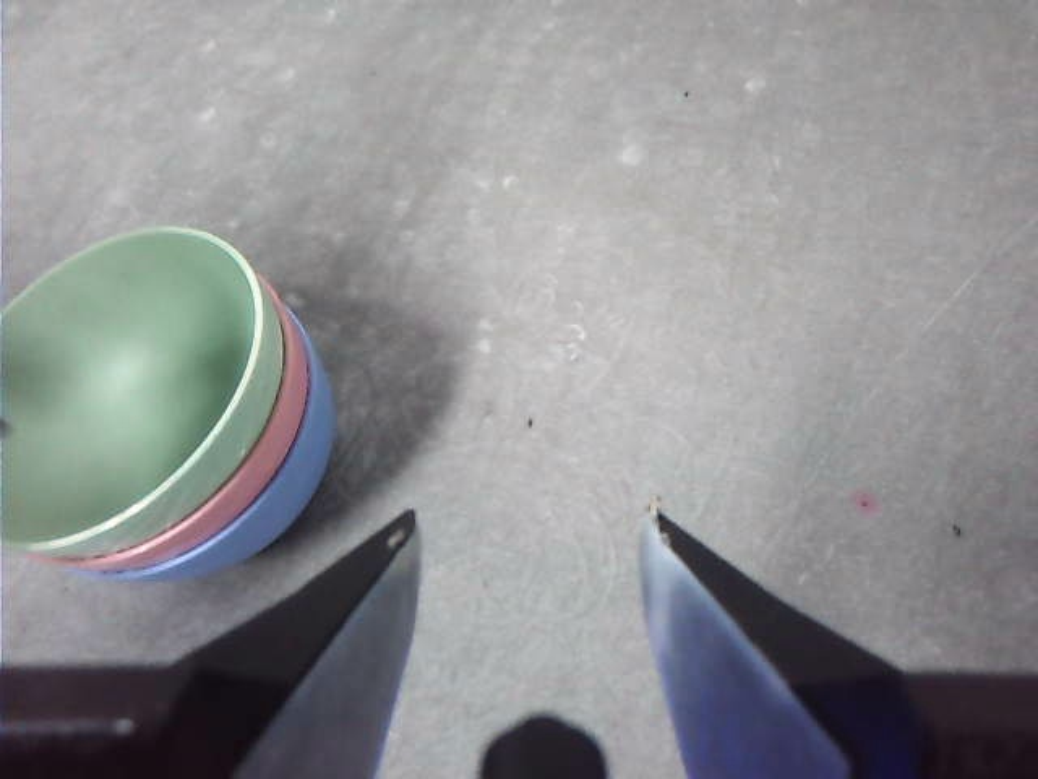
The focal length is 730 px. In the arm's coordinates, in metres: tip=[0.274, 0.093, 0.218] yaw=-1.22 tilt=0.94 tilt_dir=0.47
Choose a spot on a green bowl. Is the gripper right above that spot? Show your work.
Green bowl: pixel (122, 382)
Spot straight below the gripper: (606, 707)
Gap right in the picture ≈ -0.237 m
Gap up in the picture ≈ 0.151 m
Picture right, in the arm's axes = (cos(yaw), sin(yaw)) = (cos(-1.22), sin(-1.22)) = (0.344, -0.939)
Picture up, in the arm's axes = (-sin(yaw), cos(yaw)) = (0.939, 0.344)
Move = gap right × picture right + gap up × picture up = -0.237 × (0.344, -0.939) + 0.151 × (0.939, 0.344) = (0.060, 0.274) m
New position = tip + move = (0.274, 0.093) + (0.060, 0.274) = (0.334, 0.367) m
Distance to move = √(0.060² + 0.274²) = 0.280 m
Lined up (within 0.02 m)? 0.280 ≥ 0.02, so no
